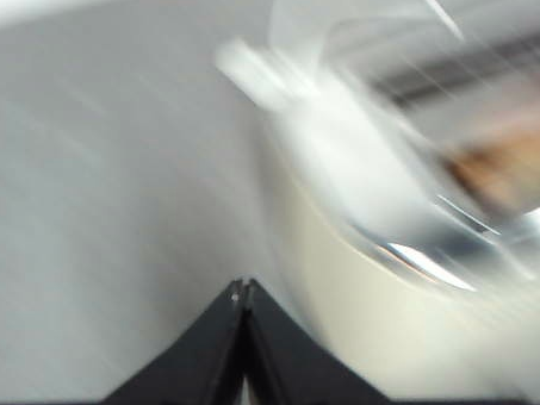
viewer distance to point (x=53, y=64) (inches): 24.7
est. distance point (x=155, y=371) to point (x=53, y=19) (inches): 27.3
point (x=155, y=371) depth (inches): 3.4
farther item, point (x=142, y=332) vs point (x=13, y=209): point (x=13, y=209)
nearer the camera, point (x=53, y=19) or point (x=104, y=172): point (x=104, y=172)
